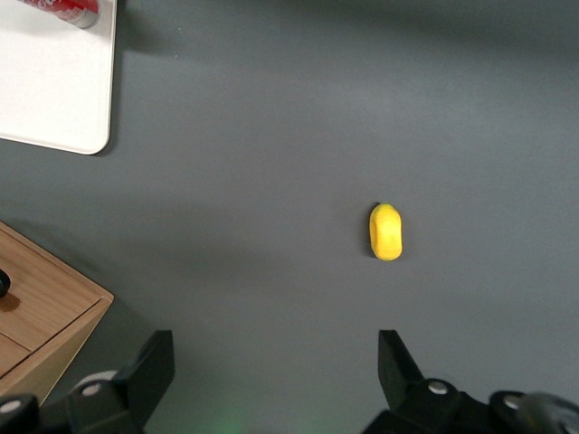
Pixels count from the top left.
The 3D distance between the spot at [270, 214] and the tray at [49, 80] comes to 37.0 cm.
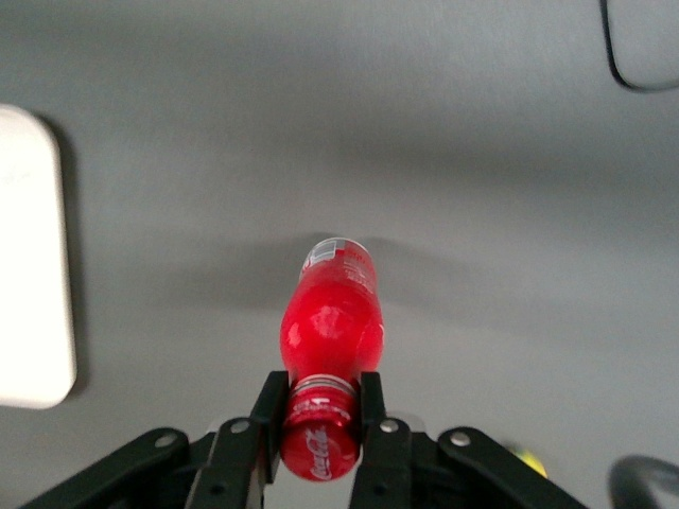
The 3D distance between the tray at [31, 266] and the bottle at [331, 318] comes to 31.4 cm.
